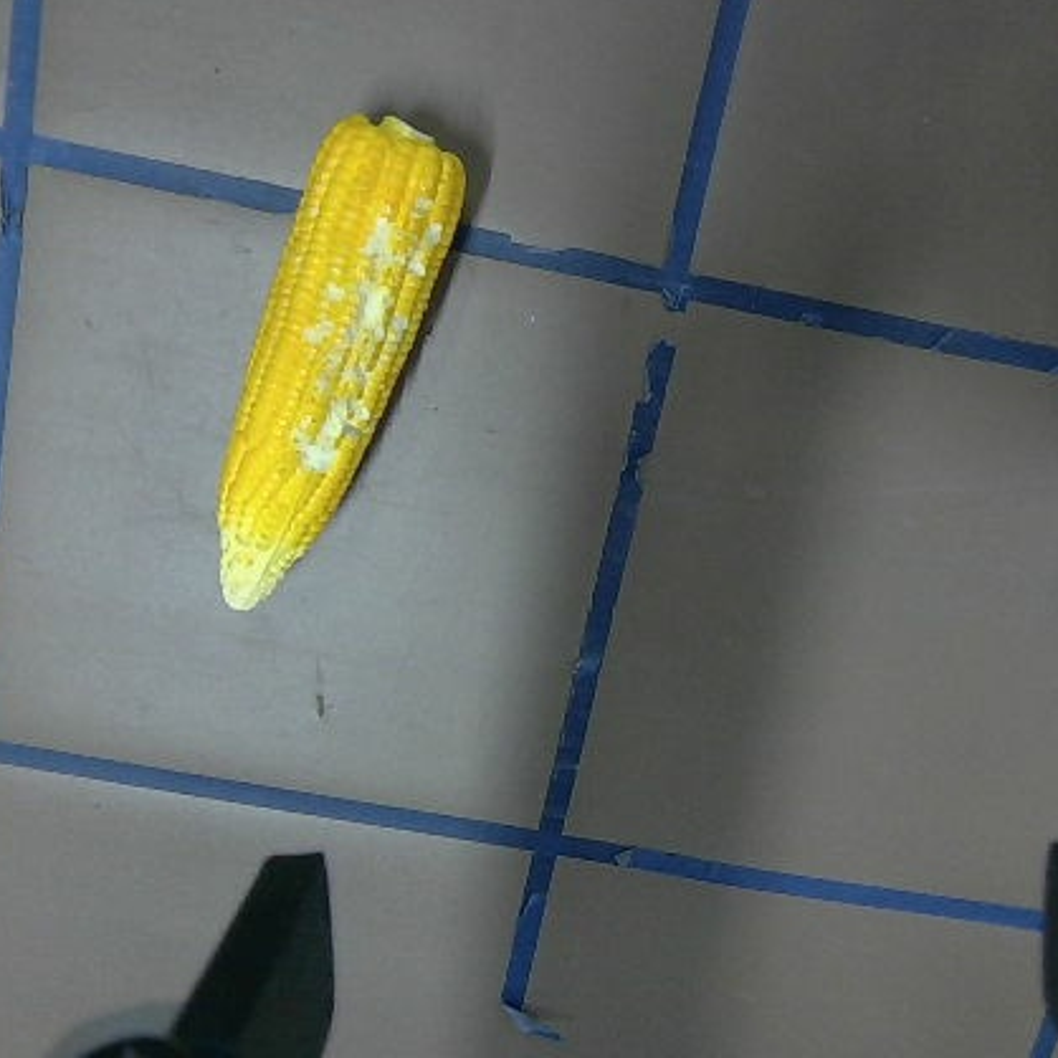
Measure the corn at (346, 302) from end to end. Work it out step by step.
Actual size ≈ 18.1 cm
Endpoints: (238, 609), (409, 127)
Size in the image = sqrt((409 - 238)^2 + (609 - 127)^2) = 511 px
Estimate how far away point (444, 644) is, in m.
0.464
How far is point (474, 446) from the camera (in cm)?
44.4
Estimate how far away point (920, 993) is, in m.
0.513
